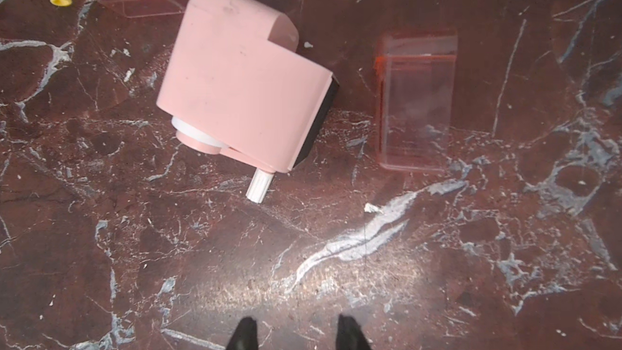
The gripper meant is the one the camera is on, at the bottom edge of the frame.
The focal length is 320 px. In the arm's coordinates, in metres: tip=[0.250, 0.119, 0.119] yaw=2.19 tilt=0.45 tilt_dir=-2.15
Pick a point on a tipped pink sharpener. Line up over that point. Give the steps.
Tipped pink sharpener: pixel (246, 78)
Where the gripper would land: (327, 229)
Error right in the picture ≈ -0.033 m
Error up in the picture ≈ 0.080 m
Picture right, in the arm's axes = (cos(yaw), sin(yaw)) = (cos(2.19), sin(2.19)) = (-0.580, 0.814)
Picture up, in the arm's axes = (-sin(yaw), cos(yaw)) = (-0.814, -0.580)
Move = error right * picture right + error up * picture up = -0.033 * (-0.580, 0.814) + 0.080 * (-0.814, -0.580) = (-0.046, -0.073) m
Goal = tip + move = (0.250, 0.119) + (-0.046, -0.073) = (0.204, 0.046) m
Length of the move = sqrt((-0.046)^2 + (-0.073)^2) = 0.086 m
Lined up before moving (within 0.02 m)? 0.086 >= 0.02, so no
